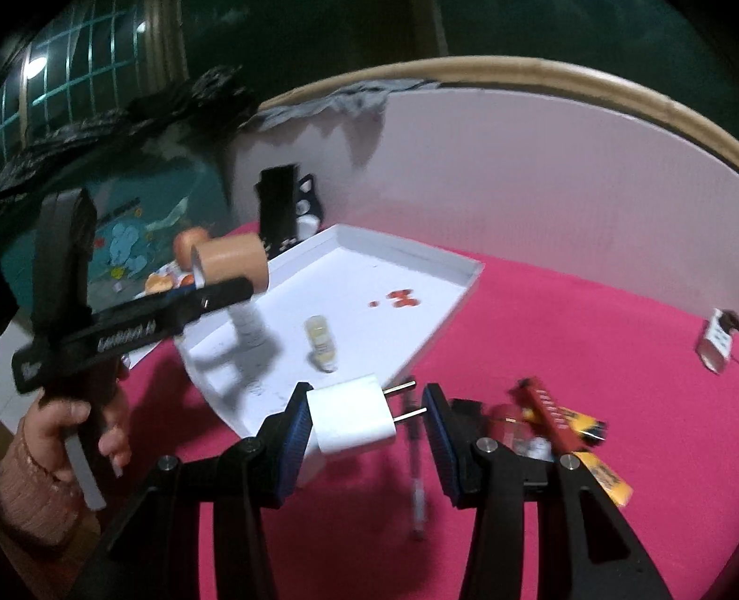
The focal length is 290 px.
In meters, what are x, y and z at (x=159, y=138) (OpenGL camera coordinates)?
(-0.417, 0.331, -0.395)

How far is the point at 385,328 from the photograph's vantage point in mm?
313

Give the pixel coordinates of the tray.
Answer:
(467, 279)

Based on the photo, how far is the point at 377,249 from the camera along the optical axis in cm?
42.6

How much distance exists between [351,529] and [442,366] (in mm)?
167

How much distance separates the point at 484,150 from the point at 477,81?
0.365 ft

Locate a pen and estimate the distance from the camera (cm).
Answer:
(418, 471), 18.6 cm

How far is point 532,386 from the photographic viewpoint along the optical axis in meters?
0.20

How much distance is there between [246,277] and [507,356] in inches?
9.60

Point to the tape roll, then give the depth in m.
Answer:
(237,260), 0.183 m

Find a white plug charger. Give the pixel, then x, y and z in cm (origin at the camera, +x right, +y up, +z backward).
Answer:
(347,417), at (-0.8, -4.1, -9.6)

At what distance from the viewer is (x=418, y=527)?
14.8 centimetres

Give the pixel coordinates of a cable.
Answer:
(713, 344)

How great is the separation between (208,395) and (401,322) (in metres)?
0.21

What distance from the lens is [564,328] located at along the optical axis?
0.896 feet

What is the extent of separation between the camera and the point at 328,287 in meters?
0.39

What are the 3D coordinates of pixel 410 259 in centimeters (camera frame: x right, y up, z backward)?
(5.7, 5.6, -39.6)

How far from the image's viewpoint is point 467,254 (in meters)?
0.43

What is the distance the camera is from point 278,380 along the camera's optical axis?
10.69 inches

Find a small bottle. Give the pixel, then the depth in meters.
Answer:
(322,344), 0.241 meters

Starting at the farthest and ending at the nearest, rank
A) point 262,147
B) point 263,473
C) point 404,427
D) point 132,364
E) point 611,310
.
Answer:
point 262,147 → point 132,364 → point 611,310 → point 404,427 → point 263,473

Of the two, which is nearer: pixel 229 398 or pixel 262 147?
pixel 229 398

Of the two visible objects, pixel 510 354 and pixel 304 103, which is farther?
pixel 304 103
